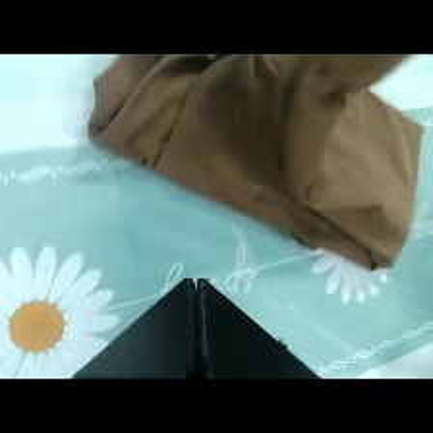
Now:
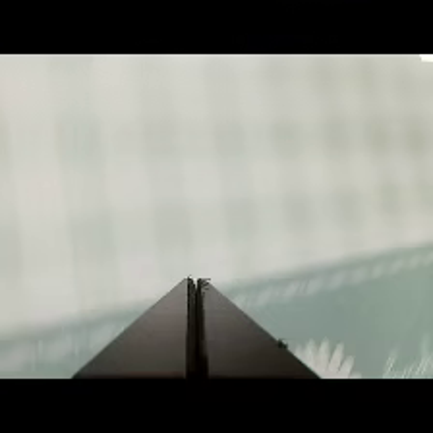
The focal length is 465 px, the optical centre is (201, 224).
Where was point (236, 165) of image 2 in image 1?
out of view
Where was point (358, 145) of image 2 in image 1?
out of view
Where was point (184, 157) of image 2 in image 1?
out of view
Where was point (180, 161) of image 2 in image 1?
out of view
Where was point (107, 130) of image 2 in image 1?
out of view
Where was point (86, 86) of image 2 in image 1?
out of view
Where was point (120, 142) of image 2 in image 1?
out of view
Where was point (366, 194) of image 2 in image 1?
out of view
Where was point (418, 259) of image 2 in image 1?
out of view
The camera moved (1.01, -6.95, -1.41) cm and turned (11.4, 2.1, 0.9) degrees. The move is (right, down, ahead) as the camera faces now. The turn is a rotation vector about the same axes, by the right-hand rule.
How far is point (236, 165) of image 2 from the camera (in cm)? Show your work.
In image 1: out of view, so can't triangulate
Depth ≈ 48.7 cm
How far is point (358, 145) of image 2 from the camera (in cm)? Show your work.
In image 1: out of view, so can't triangulate
Depth ≈ 54.2 cm
